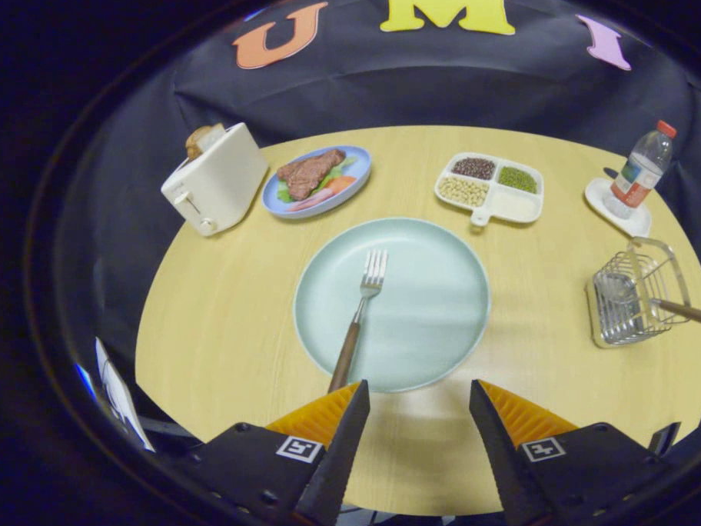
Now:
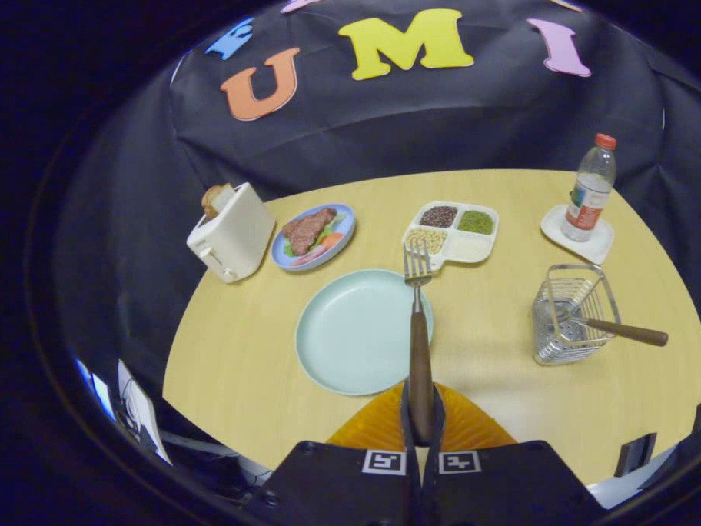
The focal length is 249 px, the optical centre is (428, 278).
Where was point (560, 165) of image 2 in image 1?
[588, 141]
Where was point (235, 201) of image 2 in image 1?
[224, 140]
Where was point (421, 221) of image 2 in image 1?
[454, 170]
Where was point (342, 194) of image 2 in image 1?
[353, 138]
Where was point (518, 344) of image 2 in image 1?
[574, 320]
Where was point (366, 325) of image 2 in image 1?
[392, 290]
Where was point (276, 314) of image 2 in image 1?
[265, 274]
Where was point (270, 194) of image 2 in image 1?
[267, 141]
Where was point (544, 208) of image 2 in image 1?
[584, 179]
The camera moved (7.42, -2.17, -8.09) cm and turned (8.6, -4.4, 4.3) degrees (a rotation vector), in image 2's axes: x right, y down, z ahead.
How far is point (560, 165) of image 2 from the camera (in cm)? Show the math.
In image 1: (588, 141)
Lens distortion: too large to triangulate
Estimated depth ≈ 65.5 cm
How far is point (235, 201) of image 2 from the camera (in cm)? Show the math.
In image 1: (224, 140)
Lens distortion: too large to triangulate
Estimated depth ≈ 37.4 cm
